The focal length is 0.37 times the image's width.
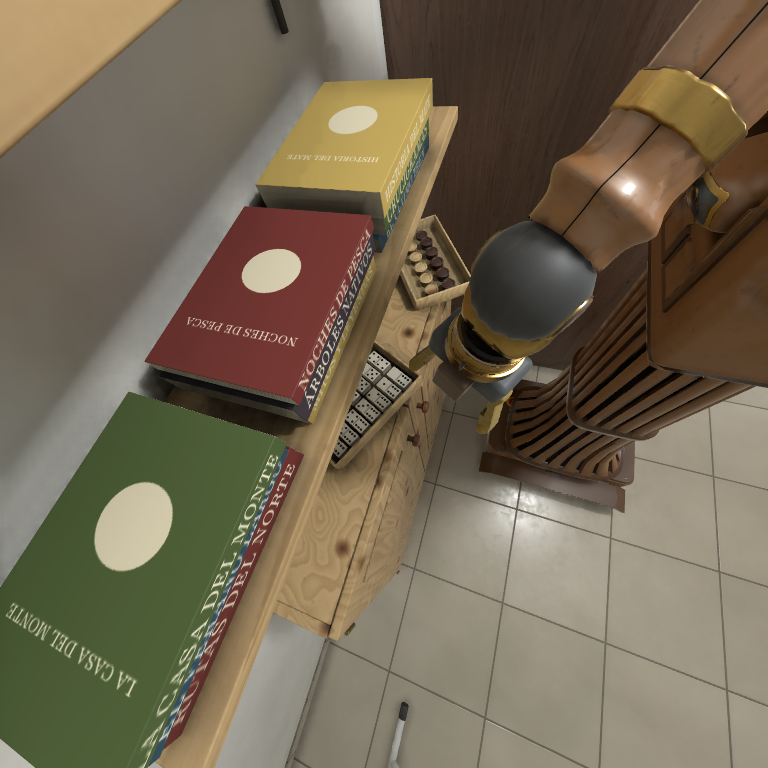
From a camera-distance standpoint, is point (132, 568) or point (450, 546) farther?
point (450, 546)

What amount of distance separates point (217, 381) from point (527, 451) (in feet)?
3.900

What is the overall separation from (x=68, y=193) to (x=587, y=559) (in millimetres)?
1681

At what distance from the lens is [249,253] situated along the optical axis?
1.026 feet

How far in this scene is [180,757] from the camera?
0.716 feet

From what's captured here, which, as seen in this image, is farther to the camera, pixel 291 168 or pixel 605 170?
pixel 291 168

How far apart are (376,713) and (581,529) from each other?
1054 mm

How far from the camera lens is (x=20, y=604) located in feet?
0.693

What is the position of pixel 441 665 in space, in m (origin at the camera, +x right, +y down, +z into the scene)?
(0.218, 1.065, 1.181)

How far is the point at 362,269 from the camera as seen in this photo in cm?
32.8

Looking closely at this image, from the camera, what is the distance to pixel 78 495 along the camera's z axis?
23.8cm

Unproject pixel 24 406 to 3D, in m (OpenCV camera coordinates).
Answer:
(-0.274, 0.017, 0.238)

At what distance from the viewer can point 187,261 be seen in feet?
1.103

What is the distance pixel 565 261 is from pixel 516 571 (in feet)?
4.733

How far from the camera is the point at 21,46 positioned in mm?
72

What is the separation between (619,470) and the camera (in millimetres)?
1154

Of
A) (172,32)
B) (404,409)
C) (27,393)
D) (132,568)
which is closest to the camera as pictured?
(132,568)

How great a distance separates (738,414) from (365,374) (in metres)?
1.761

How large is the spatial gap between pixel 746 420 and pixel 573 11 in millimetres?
1690

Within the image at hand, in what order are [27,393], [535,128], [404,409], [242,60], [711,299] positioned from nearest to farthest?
1. [27,393]
2. [242,60]
3. [711,299]
4. [404,409]
5. [535,128]

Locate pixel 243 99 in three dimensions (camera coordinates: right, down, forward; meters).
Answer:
(-0.161, -0.325, 0.357)

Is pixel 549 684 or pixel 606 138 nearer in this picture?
pixel 606 138

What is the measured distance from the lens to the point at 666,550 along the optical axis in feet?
3.989
